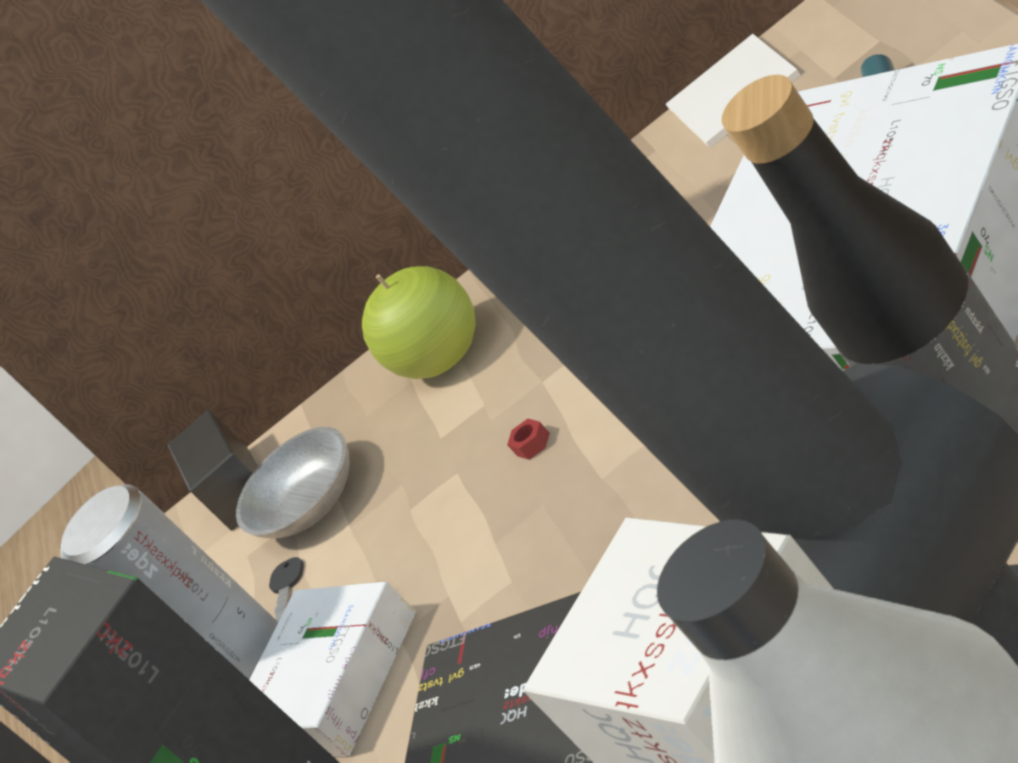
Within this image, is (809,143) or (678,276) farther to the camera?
(809,143)

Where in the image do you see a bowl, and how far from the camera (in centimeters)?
(294, 484), 125.8 centimeters

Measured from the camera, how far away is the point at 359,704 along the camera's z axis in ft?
3.505

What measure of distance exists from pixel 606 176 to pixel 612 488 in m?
0.436

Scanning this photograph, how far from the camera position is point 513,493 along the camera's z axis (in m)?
1.129

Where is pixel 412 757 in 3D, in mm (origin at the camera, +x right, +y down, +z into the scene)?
(-45, 177, 999)

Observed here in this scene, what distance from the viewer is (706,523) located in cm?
102.0

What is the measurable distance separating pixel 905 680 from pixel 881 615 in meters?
0.019

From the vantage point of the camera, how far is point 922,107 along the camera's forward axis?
103.7cm

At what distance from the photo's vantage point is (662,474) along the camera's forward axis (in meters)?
1.065

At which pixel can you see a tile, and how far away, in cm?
(724, 85), 127.8 cm

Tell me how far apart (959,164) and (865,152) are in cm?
6.3

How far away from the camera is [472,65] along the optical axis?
2.090 feet

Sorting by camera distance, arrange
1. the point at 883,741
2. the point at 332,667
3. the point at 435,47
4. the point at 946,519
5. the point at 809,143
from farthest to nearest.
the point at 332,667 → the point at 809,143 → the point at 946,519 → the point at 435,47 → the point at 883,741

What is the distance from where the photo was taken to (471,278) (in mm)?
1309

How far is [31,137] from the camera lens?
1287 mm

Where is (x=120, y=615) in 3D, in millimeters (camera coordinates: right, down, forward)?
(-163, 98, 888)

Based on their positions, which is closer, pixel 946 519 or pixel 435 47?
pixel 435 47

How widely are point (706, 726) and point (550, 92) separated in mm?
198
